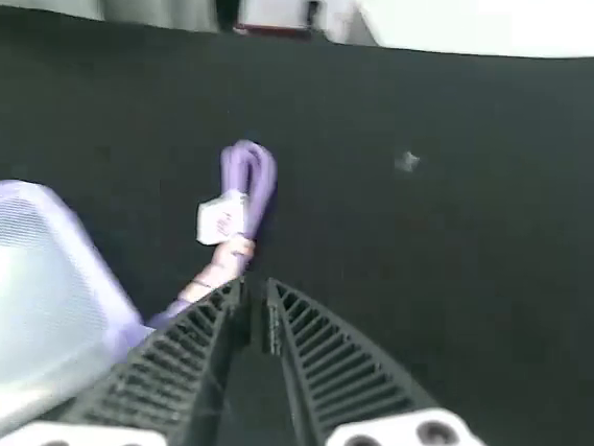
- Euclidean point (x=338, y=113)–point (x=470, y=317) (inches): 6.9
- depth of point (x=338, y=113) (inches): 14.3
- closest between point (x=68, y=203) and point (x=583, y=173): point (x=68, y=203)
- depth to point (x=488, y=241) (inches): 12.3
- point (x=522, y=261) depth (from camera) (inches): 12.1
- depth of point (x=118, y=262) (inches): 10.4
- straight-line distance point (x=522, y=261) to point (x=583, y=173) (inches): 4.4
